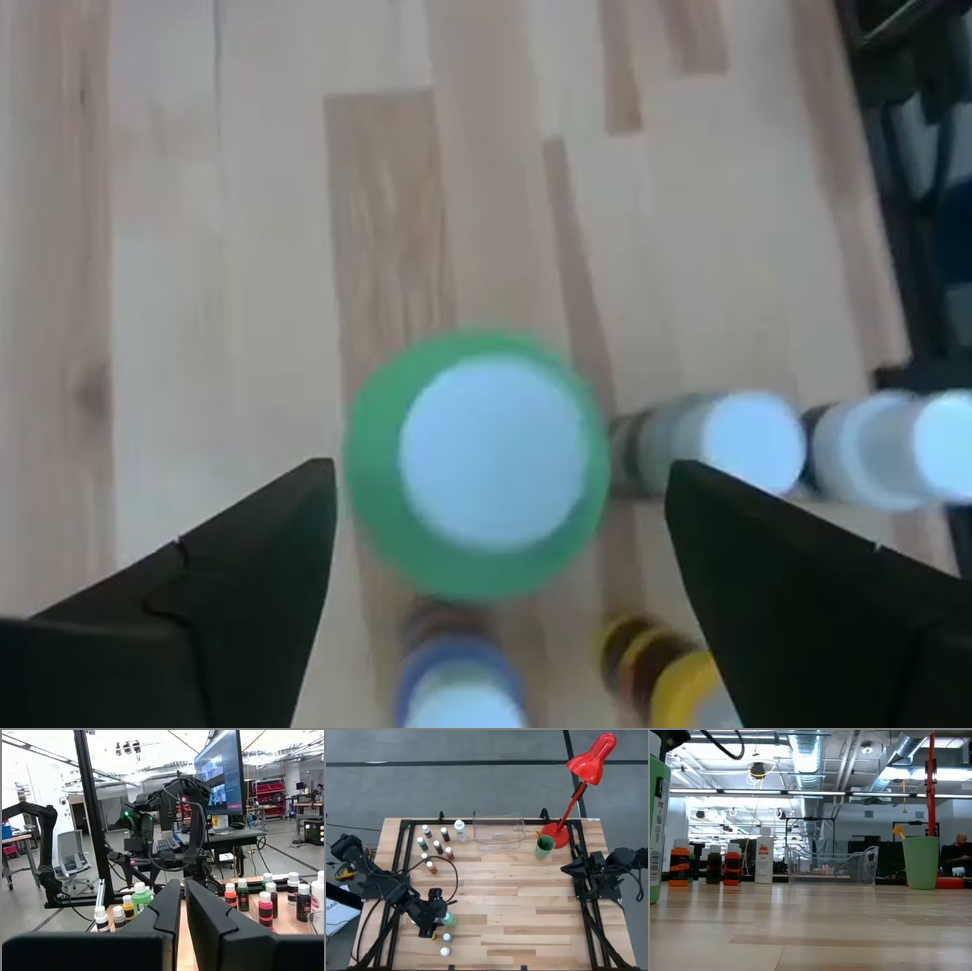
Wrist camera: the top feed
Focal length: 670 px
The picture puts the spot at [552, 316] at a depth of 270 millimeters.
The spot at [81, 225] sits 257 millimeters from the camera.
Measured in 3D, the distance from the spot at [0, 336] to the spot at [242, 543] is 239 millimeters.
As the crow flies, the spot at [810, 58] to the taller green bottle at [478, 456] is 298 millimeters.
